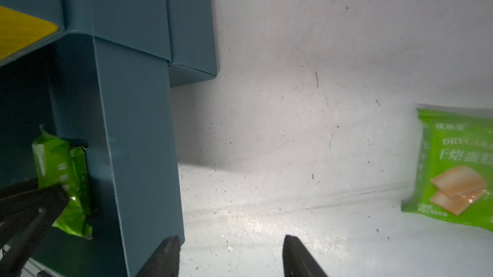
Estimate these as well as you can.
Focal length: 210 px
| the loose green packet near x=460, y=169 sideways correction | Right: 16 centimetres |
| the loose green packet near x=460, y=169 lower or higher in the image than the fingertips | Higher |
